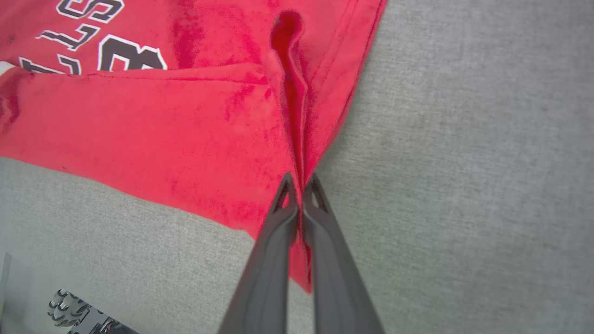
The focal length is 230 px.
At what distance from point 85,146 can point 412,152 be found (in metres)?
0.235

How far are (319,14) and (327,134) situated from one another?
7.3 centimetres

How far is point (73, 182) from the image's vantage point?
187 mm

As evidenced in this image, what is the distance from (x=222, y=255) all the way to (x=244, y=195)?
4.6 centimetres

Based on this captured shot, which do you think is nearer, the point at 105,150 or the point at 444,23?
the point at 444,23

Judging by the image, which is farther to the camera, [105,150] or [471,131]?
[105,150]

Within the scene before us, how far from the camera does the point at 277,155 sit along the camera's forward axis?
13.5 cm

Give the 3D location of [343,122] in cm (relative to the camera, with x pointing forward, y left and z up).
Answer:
(13.4, -2.8, 2.5)

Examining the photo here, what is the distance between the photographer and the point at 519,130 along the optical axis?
0.116 m

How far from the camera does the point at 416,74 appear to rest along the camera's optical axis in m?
0.128

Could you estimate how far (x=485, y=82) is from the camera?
12.0cm

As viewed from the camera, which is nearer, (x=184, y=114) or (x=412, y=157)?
(x=412, y=157)

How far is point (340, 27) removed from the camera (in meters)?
0.134

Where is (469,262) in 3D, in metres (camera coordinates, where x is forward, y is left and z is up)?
(0.120, -0.093, -0.053)

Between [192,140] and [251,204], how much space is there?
5.9 centimetres

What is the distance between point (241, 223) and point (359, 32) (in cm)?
13.7

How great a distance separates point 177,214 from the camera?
6.34 inches

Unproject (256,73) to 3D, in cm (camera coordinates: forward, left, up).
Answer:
(14.0, 2.5, 5.6)

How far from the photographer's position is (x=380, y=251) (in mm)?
130

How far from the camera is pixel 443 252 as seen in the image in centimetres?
12.3

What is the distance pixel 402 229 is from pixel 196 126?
0.463 ft
